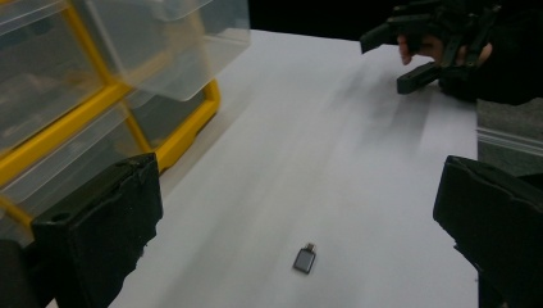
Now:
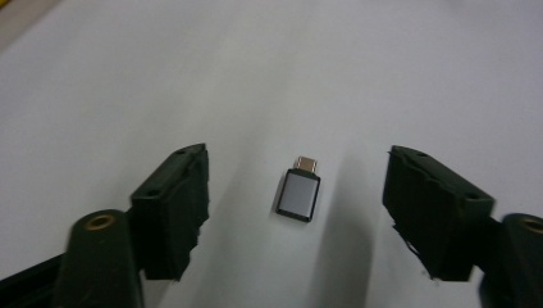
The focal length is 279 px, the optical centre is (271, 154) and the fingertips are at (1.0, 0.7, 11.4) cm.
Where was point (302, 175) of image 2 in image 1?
[307, 252]
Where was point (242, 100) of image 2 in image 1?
[283, 211]
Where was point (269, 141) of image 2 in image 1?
[294, 234]
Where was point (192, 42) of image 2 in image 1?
[261, 179]
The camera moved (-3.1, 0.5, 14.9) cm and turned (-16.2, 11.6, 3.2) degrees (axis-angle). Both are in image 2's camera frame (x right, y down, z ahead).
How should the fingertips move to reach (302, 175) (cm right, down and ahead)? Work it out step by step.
In image 1: (307, 252)
Lens distortion: small
Corrected for the turn = (307, 252) rotated by (16.2, -11.6, -3.2) degrees = (252, 168)
Disparity in x = 252 − 302 = -50 px
Pixels from centre = 252 − 271 = -19 px
Depth = (focal length × move right − pixels from centre × move ahead) ÷ disparity = (279 × (-3.1) − (-19) × 14.9) ÷ (-50) = (-864.9 − (-283.1)) ÷ (-50) = -581.8 ÷ (-50) = 11.6 cm
Right of the camera = (x − centre x) × depth ÷ focal length = (302 − 271) × 11.6 ÷ 279 = 1.3 cm
Down from the camera = (y − centre y) × depth ÷ focal length = (175 − 154) × 11.6 ÷ 279 = 0.9 cm
From the fingertips = (right, down, depth) − fingertips = (1.3, 0.9, 11.6) − (1.0, 0.7, 11.4) = (0.3, 0.2, 0.2) cm
Would the fingertips close on that exact spot? yes
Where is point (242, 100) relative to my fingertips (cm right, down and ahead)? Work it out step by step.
In image 1: (283, 211)
Lens distortion: small
Corrected for the turn = (283, 211) rotated by (16.2, -11.6, -3.2) degrees = (227, 132)
Disparity in y = 132 − 100 = 32 px
Pixels from centre = 132 − 154 = -22 px
Depth = (focal length × move down − pixels from centre × move ahead) ÷ disparity = (279 × 0.5 − (-22) × 14.9) ÷ 32 = (139.5 − (-327.8)) ÷ 32 = 467.3 ÷ 32 = 14.6 cm
Right of the camera = (x − centre x) × depth ÷ focal length = (242 − 271) × 14.6 ÷ 279 = -1.5 cm
Down from the camera = (y − centre y) × depth ÷ focal length = (100 − 154) × 14.6 ÷ 279 = -2.8 cm
From the fingertips = (right, down, depth) − fingertips = (-1.5, -2.8, 14.6) − (1.0, 0.7, 11.4) = (-2.5, -3.5, 3.2) cm
Would the fingertips close on that exact spot? no
